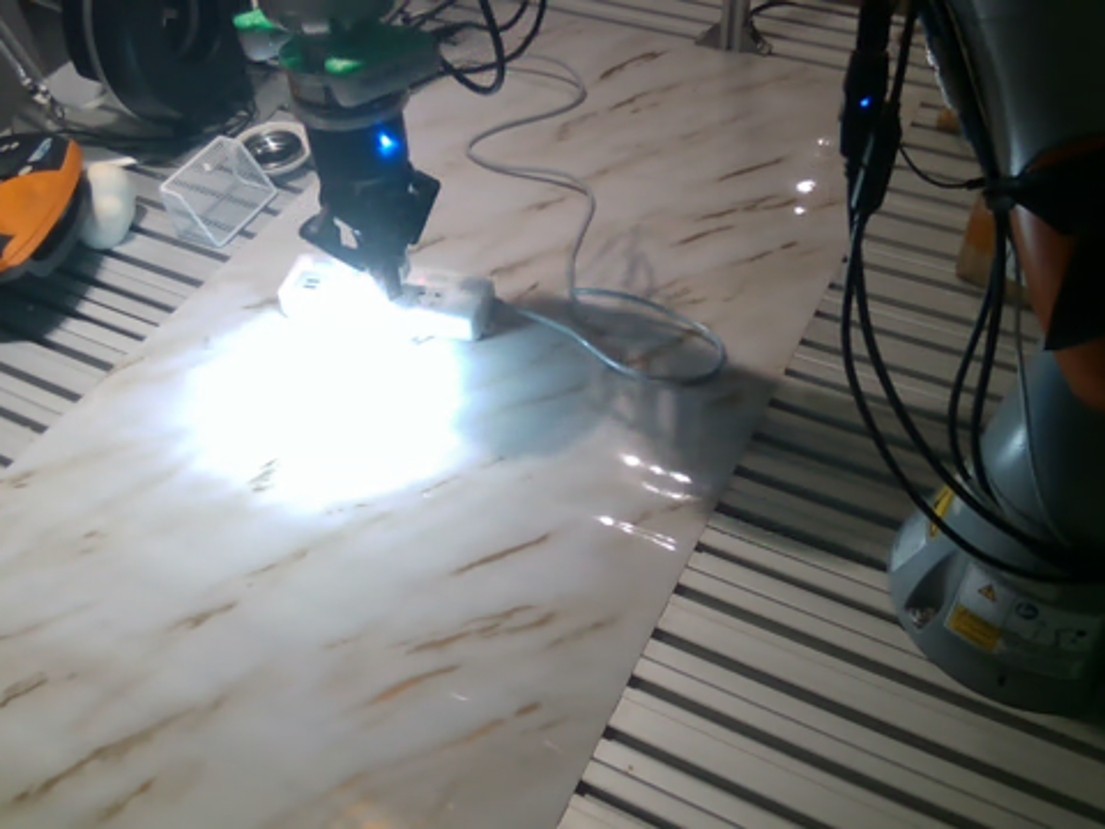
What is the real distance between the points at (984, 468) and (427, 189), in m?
0.487
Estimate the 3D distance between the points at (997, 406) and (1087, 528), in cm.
9.6
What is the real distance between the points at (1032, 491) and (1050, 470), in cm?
1.7
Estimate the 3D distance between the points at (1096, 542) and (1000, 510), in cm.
5.9
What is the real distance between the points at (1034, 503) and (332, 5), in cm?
55.9
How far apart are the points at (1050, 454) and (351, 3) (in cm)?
54.2
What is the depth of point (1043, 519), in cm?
66.6
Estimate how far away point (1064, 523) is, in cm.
65.9
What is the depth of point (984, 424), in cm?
70.6
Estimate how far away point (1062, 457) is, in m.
0.664
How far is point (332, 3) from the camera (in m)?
0.704
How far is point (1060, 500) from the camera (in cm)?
66.0
